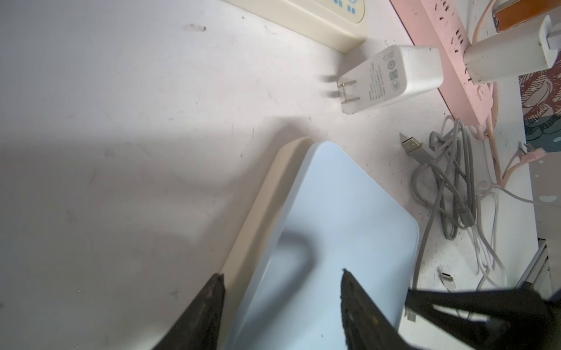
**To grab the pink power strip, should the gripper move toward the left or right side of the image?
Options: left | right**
right

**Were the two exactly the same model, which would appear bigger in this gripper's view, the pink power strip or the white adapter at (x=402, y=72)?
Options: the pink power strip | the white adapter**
the white adapter

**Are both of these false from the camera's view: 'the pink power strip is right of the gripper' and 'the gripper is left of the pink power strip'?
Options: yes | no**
no

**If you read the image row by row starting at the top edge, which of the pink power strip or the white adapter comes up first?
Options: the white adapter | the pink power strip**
the pink power strip

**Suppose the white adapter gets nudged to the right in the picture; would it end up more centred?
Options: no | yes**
no

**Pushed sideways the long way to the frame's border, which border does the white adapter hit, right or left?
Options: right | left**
left

